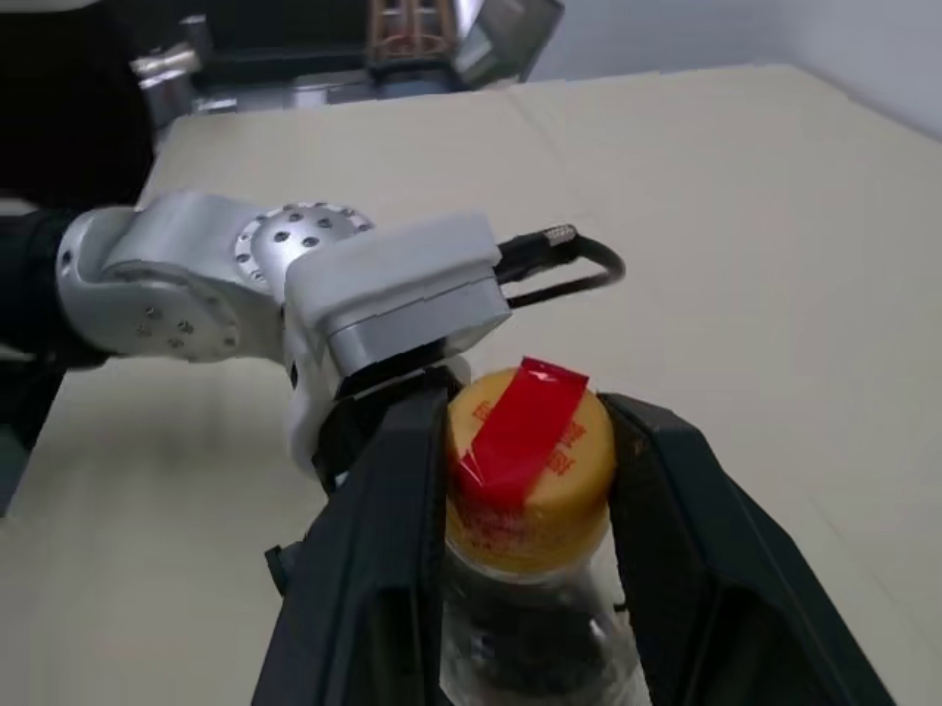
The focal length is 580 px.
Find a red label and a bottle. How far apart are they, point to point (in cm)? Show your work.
Red label: pixel (508, 455), depth ≈ 8.6 cm
Bottle: pixel (537, 584), depth ≈ 10.0 cm
Gap across the image ≈ 2.6 cm
Depth gap = 10.0 - 8.6 = 1.4 cm
Straight-line distance = sqrt(gap across the image^2 + depth gap^2) = sqrt(2.6^2 + 1.4^2) = 3.0 cm
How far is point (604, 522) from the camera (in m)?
0.09
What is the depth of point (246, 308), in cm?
20.8
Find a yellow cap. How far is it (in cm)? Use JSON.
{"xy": [561, 525], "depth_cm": 8.4}
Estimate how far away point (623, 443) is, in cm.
8.7
